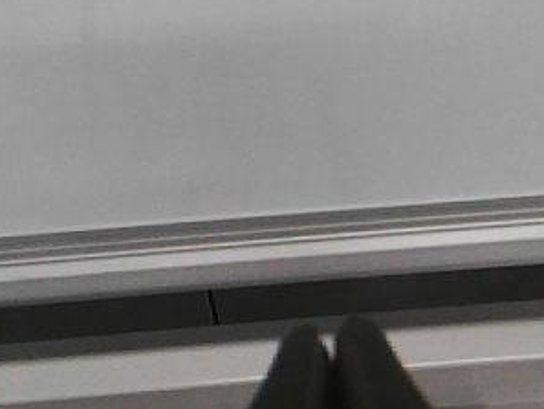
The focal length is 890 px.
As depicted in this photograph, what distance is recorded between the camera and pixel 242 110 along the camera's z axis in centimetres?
19.7

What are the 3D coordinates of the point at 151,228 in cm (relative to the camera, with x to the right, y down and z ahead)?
(-2.8, 0.5, 21.4)

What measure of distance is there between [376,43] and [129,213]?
0.238ft

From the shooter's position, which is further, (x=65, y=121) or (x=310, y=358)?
(x=65, y=121)

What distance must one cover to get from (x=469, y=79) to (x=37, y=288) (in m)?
0.114

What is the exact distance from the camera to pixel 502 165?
208mm

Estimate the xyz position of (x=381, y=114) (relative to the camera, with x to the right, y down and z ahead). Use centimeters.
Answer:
(2.5, -2.0, 19.8)

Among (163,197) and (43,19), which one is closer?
(43,19)

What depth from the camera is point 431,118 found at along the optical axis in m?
0.199

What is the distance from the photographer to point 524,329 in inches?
9.42

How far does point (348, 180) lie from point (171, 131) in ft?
0.139

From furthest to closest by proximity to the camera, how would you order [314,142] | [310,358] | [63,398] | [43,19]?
[63,398] → [314,142] → [43,19] → [310,358]

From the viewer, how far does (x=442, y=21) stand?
18.4 centimetres

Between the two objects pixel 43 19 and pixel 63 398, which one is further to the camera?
pixel 63 398

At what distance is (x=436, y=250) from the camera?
0.681ft

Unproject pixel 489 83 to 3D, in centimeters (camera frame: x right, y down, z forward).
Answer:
(4.8, -2.7, 19.4)

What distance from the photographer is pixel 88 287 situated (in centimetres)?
22.4

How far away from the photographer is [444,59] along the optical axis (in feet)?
0.622

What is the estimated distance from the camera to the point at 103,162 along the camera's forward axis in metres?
0.206

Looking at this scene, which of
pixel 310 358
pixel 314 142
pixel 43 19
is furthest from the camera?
pixel 314 142

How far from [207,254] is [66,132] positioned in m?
0.043

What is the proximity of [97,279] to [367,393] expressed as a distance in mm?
138
